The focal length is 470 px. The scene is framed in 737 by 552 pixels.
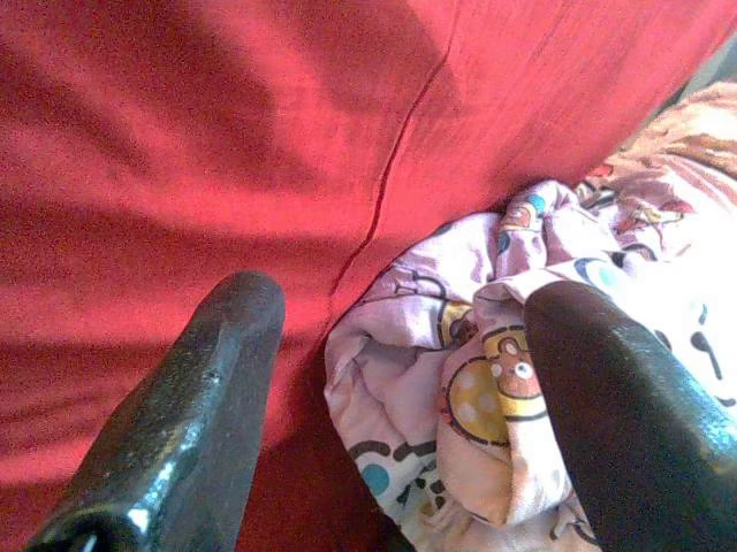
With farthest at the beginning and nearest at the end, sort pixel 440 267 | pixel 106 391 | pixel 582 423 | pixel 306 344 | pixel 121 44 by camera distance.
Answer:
1. pixel 440 267
2. pixel 306 344
3. pixel 106 391
4. pixel 121 44
5. pixel 582 423

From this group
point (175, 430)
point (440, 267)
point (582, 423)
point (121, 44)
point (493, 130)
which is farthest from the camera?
point (440, 267)

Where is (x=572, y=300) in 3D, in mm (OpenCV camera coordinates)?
(38, 5, 87)

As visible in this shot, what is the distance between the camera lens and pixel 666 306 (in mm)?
375

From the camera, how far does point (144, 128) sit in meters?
0.122

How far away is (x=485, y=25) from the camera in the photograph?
192mm

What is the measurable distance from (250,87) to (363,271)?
22.4 cm

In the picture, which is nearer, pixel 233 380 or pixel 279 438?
pixel 233 380

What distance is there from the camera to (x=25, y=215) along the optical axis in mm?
118

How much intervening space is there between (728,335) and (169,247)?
0.402 metres

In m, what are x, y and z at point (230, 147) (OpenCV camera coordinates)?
(-0.044, -0.040, 0.145)

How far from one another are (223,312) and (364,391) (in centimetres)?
33.8

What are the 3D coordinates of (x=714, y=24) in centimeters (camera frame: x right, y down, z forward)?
(37.2, -27.2, 49.8)

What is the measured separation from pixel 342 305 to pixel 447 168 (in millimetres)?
139

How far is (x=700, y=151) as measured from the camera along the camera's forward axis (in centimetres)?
82.8

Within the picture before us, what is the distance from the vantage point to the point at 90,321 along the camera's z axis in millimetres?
157

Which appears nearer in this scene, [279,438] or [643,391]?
[643,391]

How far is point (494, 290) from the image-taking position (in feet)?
1.168

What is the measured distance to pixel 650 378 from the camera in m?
0.065

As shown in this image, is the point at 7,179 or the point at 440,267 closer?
the point at 7,179

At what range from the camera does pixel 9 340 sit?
0.141 m

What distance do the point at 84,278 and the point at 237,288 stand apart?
81 mm

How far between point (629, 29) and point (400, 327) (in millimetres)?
289
